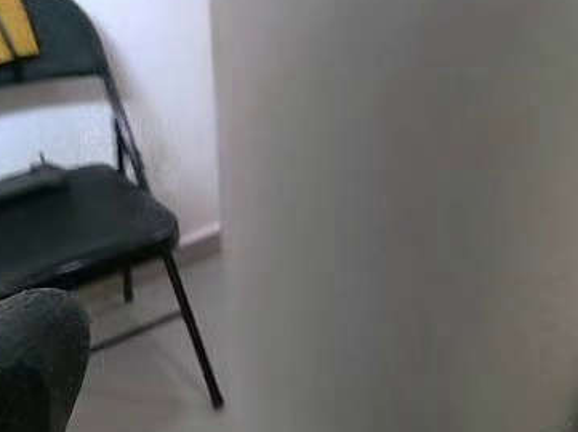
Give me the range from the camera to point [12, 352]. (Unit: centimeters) 7
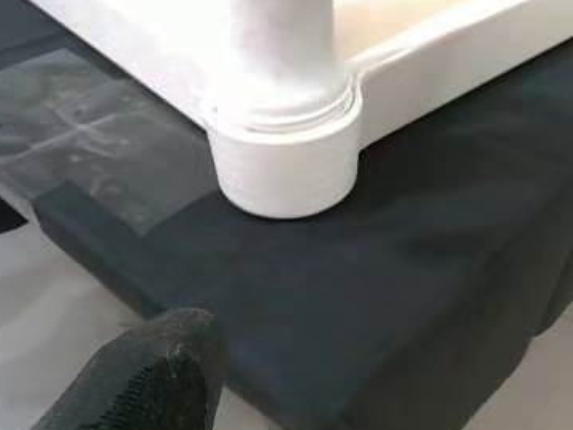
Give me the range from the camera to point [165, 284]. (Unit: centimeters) 24
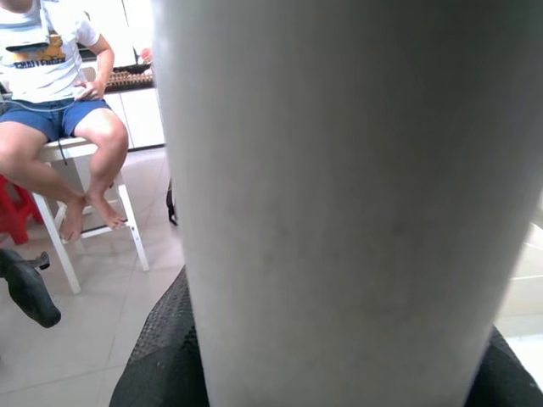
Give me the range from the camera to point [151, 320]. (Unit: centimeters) 7
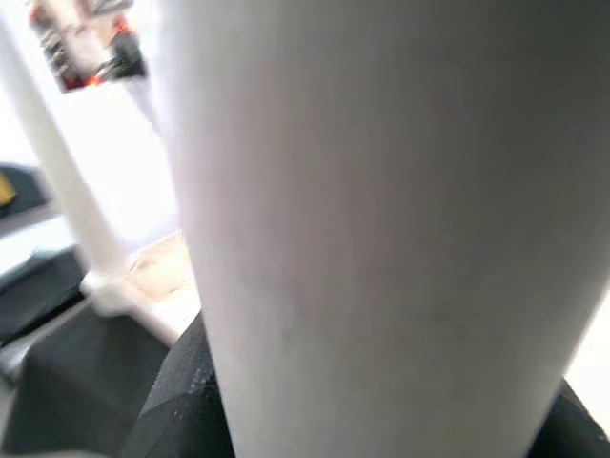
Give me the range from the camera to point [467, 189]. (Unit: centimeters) 5
